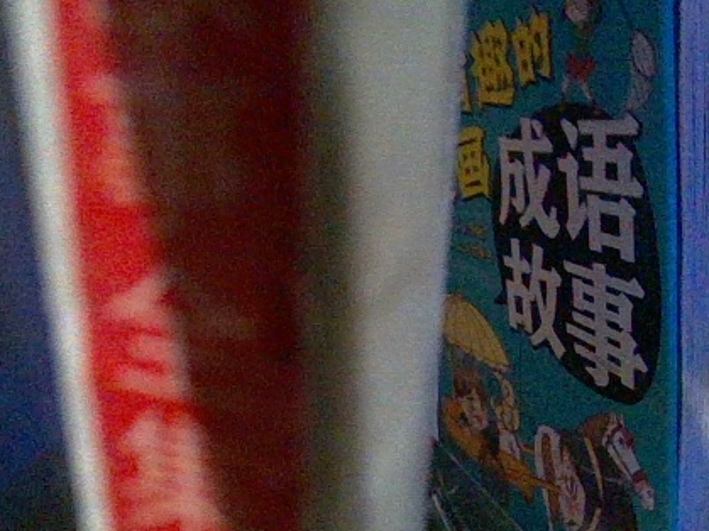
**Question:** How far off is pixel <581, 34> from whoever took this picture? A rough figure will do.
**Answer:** 19cm.

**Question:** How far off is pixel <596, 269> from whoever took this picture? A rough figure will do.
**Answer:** 20cm.

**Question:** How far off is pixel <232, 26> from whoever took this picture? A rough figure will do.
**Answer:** 7cm.

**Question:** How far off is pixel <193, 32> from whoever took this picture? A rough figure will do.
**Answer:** 7cm.

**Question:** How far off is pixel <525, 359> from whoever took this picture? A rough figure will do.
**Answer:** 26cm.

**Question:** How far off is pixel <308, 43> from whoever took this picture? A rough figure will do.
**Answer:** 7cm.

